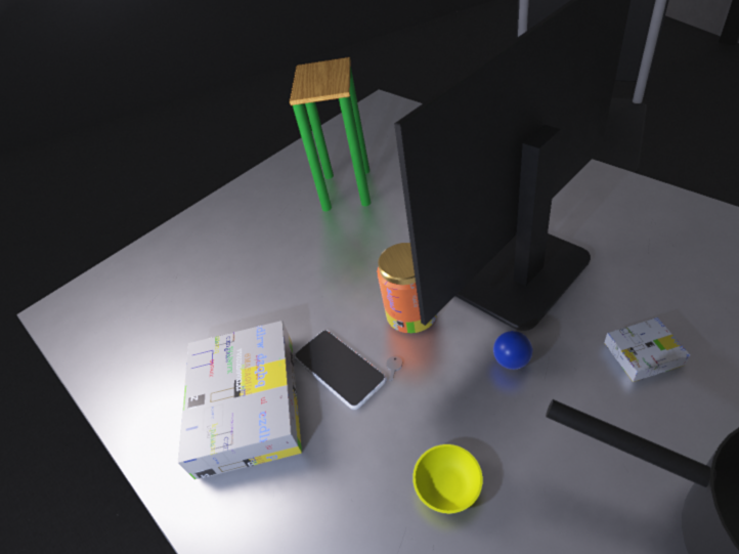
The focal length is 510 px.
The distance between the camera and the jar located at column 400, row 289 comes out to 0.762 m.
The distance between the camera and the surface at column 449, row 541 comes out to 0.618 m.
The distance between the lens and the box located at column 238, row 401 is 0.736 m.
